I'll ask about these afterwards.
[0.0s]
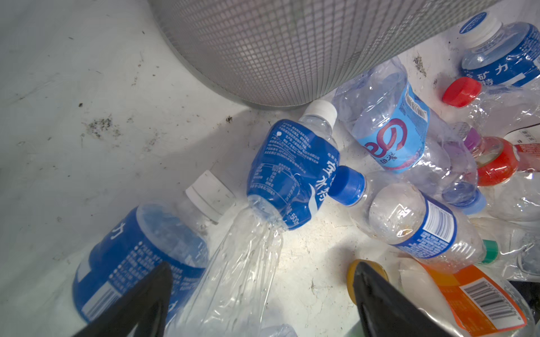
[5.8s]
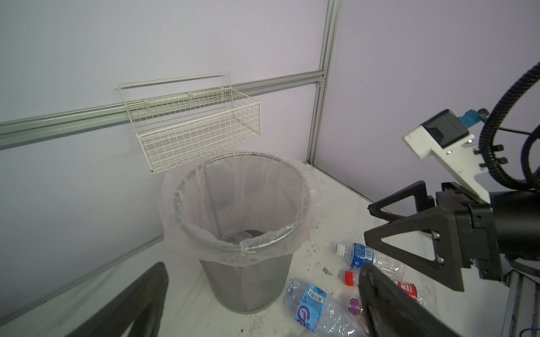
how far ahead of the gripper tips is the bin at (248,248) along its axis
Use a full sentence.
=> The approach depth from the fingertips to the bin at (248,248) is about 13.6 centimetres.
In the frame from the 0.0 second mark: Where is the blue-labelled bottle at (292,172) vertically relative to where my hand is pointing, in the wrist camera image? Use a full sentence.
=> From the hand camera's perspective, the blue-labelled bottle at (292,172) is offset from the gripper centerline by 2.8 centimetres up.
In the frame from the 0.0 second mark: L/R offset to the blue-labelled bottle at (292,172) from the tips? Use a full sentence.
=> The sideways correction needed to align the end effector with the blue-labelled bottle at (292,172) is 1.9 centimetres to the right.
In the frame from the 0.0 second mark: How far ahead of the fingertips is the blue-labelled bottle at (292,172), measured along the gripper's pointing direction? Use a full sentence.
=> The approach-axis offset between the TCP and the blue-labelled bottle at (292,172) is 4.9 centimetres.
